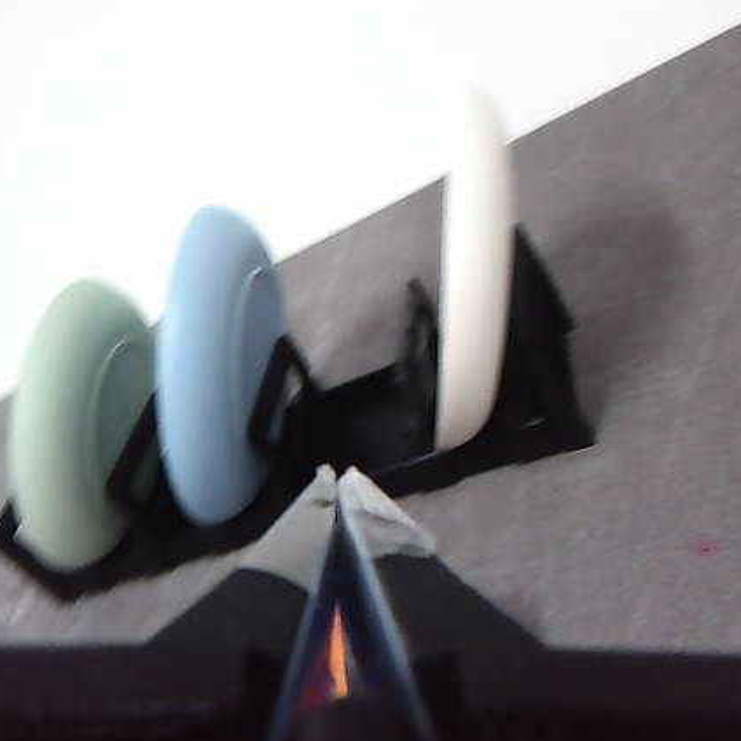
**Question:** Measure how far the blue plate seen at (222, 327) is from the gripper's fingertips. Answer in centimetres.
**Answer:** 29.0 centimetres

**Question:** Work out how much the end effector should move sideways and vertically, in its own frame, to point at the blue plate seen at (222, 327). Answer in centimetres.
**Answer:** 6.1 centimetres left; 7.0 centimetres down

